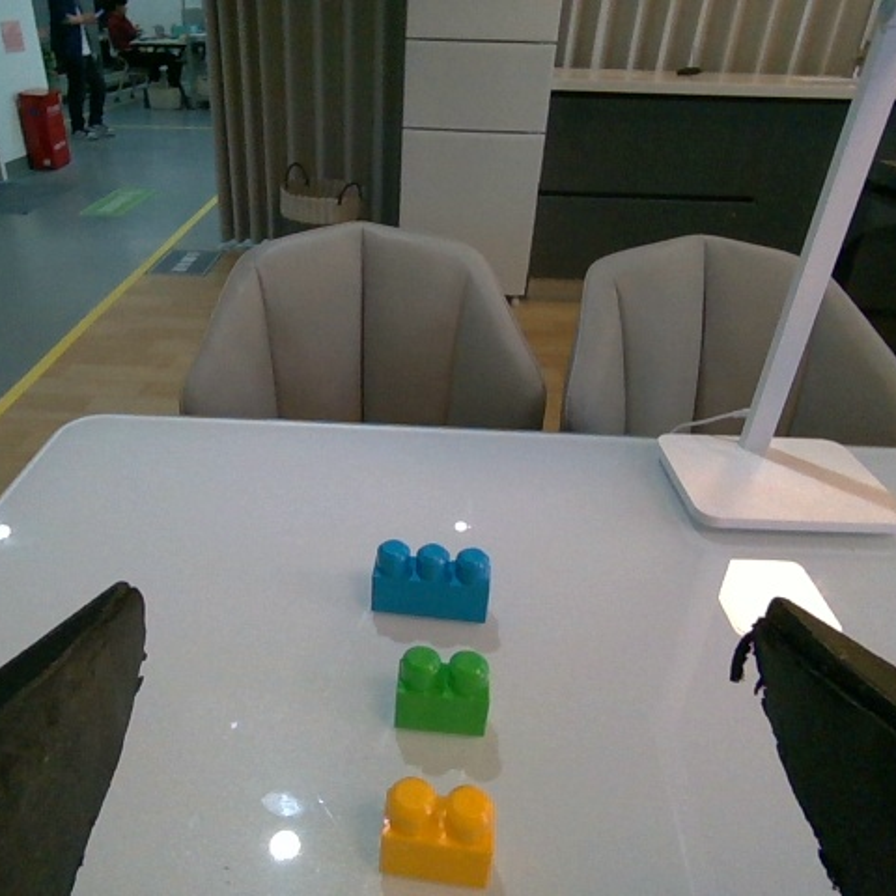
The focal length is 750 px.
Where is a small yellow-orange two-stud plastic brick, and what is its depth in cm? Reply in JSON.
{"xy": [439, 839], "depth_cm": 40.3}
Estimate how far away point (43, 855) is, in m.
0.077
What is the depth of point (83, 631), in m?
0.085
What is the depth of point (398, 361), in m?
1.015
